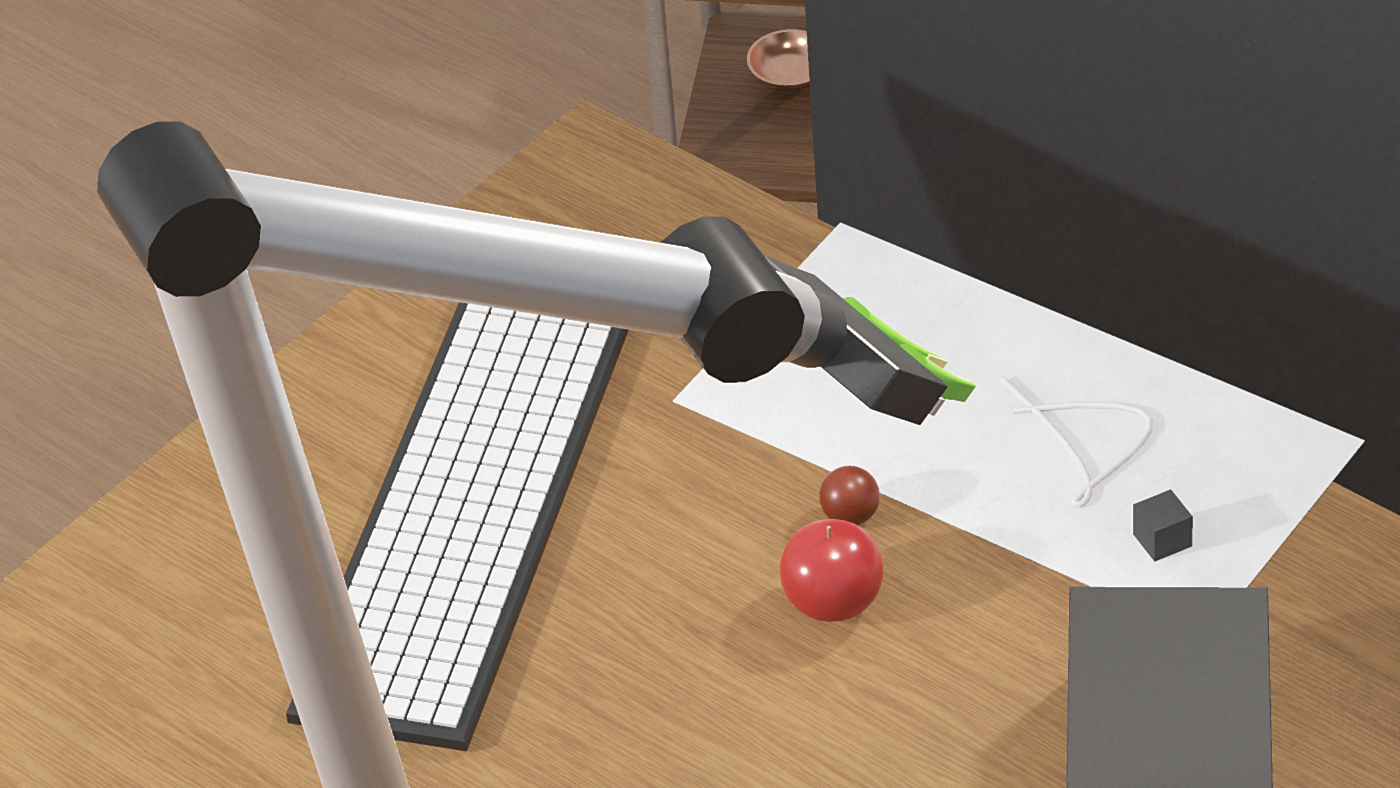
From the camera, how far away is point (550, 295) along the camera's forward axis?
9.204ft

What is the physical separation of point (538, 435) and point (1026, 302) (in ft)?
1.260

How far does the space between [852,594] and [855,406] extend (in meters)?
0.230

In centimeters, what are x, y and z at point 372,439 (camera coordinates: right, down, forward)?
(-24.0, 3.3, 364.4)

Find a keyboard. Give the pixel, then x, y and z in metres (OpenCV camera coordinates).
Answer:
[472,511], at (-0.163, 0.084, 3.561)

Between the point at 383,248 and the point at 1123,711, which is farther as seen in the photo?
the point at 1123,711

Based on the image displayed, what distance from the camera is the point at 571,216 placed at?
3.802 meters

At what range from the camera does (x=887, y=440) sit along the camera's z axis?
3.609m

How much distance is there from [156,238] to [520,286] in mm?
224

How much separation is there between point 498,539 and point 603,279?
750 mm

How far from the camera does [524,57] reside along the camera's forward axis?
493.8 cm

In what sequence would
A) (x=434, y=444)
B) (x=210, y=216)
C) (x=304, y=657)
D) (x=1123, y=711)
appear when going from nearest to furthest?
(x=210, y=216)
(x=304, y=657)
(x=1123, y=711)
(x=434, y=444)

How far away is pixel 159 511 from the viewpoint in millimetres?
3605

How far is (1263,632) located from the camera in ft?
10.927

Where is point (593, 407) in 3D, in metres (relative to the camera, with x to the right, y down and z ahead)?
(-0.078, 0.010, 3.635)

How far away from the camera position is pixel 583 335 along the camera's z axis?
3.688m

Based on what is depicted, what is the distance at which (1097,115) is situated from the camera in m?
3.956
